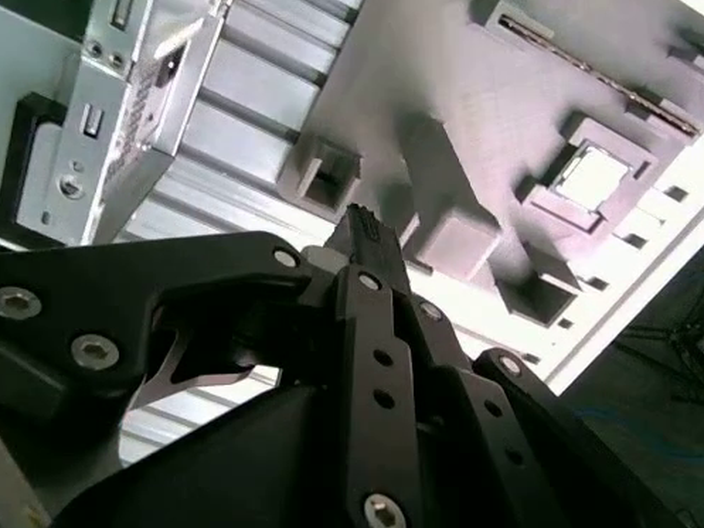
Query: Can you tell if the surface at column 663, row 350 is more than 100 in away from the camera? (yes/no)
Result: no
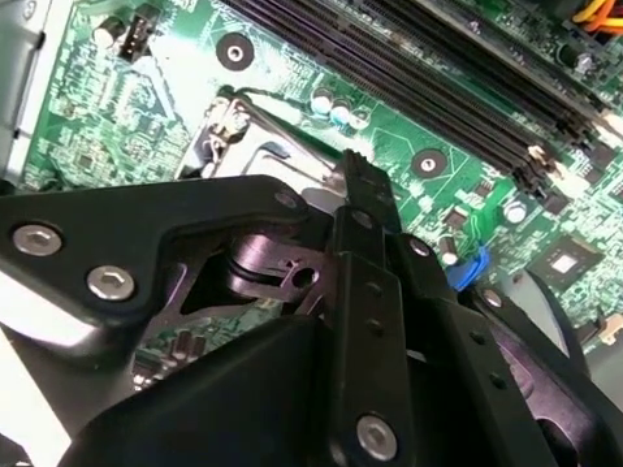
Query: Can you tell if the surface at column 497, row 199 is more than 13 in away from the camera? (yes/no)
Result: no
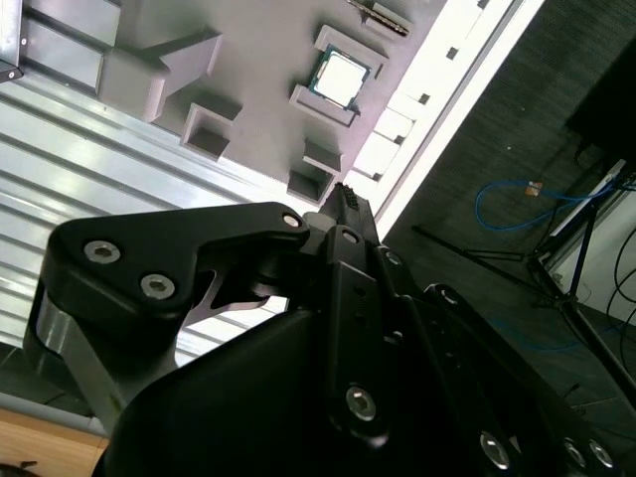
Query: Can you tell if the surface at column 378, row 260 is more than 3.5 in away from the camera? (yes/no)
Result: yes
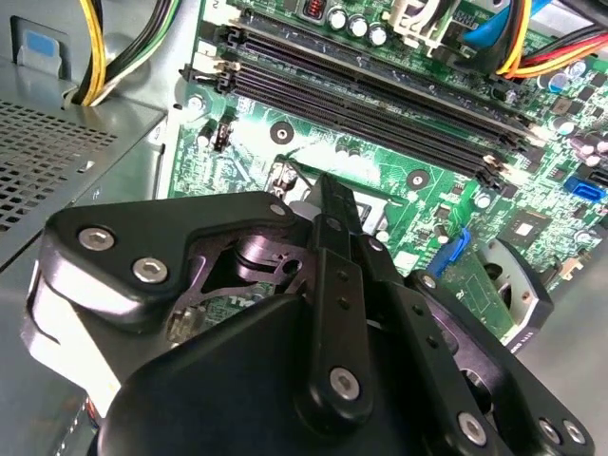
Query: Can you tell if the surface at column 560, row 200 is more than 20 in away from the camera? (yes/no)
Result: no
